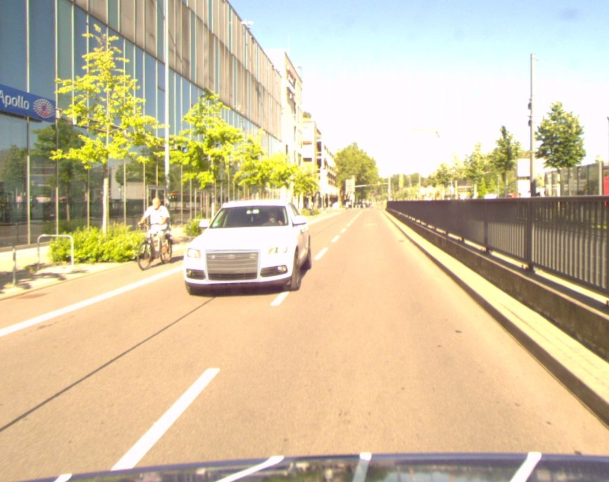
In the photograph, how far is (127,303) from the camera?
30.5ft

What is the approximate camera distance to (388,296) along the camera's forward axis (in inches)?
336

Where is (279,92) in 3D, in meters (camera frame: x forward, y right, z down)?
(60.60, -2.63, -18.12)

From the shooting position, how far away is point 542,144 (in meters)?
23.2

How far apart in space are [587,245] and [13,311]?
900cm

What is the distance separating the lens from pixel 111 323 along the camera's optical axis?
784 cm

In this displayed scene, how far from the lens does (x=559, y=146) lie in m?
22.1

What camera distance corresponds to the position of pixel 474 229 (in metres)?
9.83

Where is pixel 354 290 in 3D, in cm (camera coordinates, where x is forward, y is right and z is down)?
(931, 99, 90)

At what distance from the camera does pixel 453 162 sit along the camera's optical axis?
171 ft

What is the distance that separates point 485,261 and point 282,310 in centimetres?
371

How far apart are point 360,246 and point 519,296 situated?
11.7m

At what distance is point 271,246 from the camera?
8.49 meters

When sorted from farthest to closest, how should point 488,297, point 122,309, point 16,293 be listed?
point 16,293
point 122,309
point 488,297

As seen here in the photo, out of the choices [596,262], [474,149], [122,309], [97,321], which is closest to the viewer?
[596,262]

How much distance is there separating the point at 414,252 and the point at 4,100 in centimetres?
1308

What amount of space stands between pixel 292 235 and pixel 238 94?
3518 centimetres

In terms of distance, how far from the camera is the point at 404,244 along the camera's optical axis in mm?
17839

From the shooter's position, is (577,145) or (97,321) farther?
(577,145)

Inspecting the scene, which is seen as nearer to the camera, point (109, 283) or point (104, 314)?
point (104, 314)

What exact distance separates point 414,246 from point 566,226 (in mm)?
11623

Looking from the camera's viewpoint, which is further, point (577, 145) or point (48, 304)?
point (577, 145)

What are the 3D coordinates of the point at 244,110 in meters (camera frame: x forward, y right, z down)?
(44.54, -4.94, -11.57)
